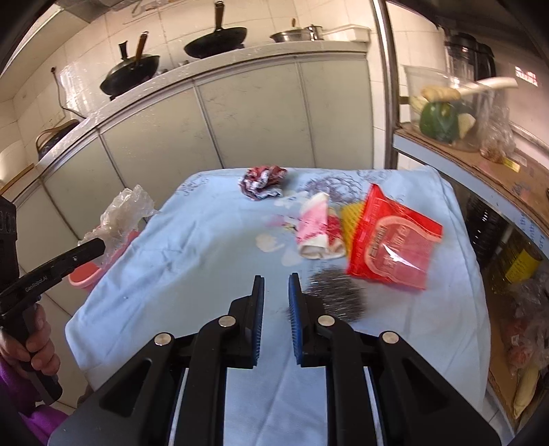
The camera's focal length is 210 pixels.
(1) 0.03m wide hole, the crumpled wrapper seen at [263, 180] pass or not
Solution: No.
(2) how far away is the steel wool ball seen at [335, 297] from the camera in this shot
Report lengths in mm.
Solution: 190mm.
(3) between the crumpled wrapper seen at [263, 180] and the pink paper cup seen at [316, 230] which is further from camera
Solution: The crumpled wrapper.
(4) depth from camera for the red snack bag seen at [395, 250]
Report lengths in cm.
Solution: 15.9cm.
